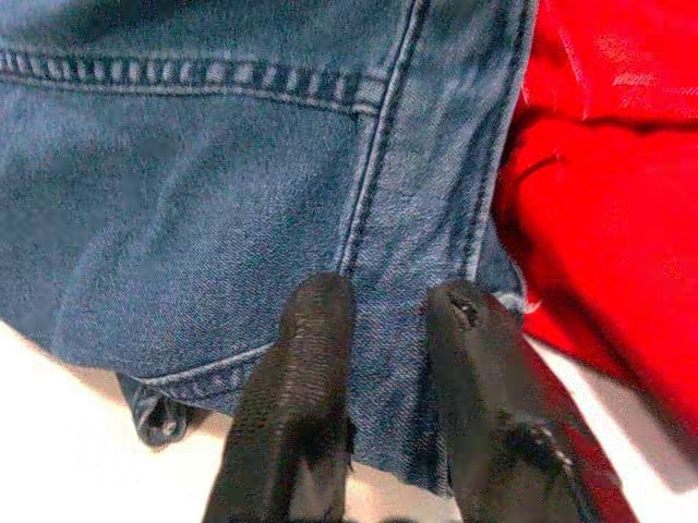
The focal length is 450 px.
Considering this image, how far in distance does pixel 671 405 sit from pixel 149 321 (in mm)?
128

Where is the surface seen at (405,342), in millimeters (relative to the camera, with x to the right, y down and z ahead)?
(12, 18, 105)

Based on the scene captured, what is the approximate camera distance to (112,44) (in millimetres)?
129

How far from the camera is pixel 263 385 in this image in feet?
0.21

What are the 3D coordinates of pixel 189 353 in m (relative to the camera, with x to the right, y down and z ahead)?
(-0.045, 0.024, 0.121)

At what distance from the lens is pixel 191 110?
0.13 meters

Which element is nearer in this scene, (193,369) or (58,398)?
(193,369)

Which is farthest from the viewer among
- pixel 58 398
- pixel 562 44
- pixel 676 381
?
pixel 58 398

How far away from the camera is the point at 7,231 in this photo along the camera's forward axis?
0.15 metres

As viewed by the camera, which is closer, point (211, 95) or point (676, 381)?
point (676, 381)

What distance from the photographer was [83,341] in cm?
13.9

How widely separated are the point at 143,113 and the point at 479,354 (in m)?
0.12

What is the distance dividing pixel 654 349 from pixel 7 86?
0.20 m

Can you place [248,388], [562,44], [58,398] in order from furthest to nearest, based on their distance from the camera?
[58,398]
[562,44]
[248,388]

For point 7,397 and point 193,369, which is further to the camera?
point 7,397

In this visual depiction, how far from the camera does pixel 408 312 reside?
106 mm

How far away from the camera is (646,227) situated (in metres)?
0.10

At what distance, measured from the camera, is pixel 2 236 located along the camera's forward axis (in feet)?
0.51

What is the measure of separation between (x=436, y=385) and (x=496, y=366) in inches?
0.95

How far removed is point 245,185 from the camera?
12.1 centimetres

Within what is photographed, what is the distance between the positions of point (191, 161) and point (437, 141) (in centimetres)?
7.0

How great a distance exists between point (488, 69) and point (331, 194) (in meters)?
0.05

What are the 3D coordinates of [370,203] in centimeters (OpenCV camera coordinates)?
(0.4, -1.5, 11.1)
